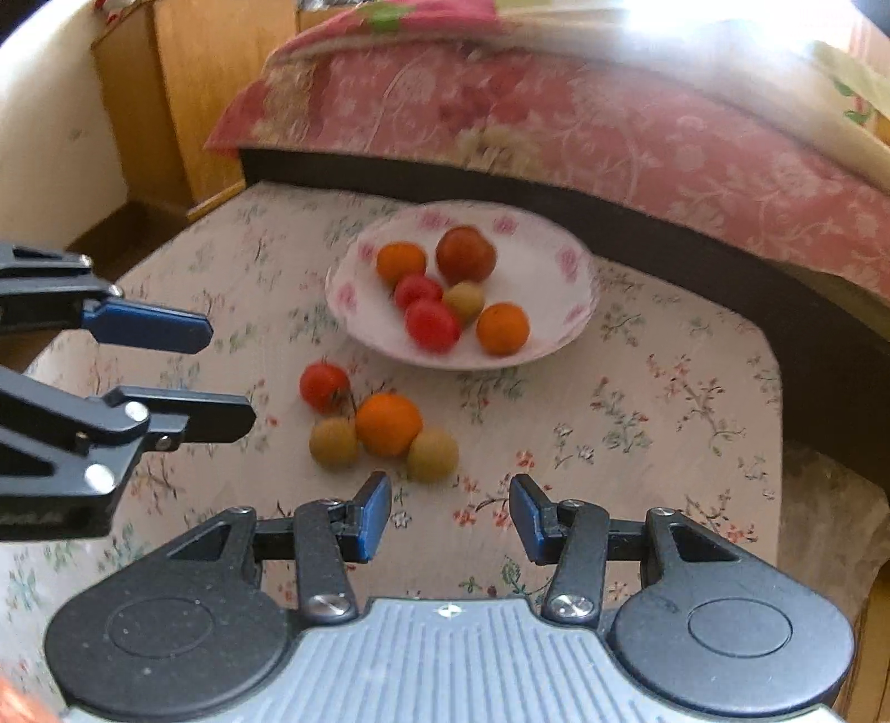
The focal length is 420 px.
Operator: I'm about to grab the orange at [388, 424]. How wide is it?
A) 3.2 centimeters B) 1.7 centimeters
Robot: A) 3.2 centimeters
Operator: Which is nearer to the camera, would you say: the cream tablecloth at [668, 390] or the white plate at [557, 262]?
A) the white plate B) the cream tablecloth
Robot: B) the cream tablecloth
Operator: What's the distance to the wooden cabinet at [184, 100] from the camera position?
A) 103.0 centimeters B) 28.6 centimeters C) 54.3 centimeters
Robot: C) 54.3 centimeters
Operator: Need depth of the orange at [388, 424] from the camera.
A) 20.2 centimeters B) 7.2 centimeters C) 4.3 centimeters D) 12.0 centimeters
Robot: A) 20.2 centimeters
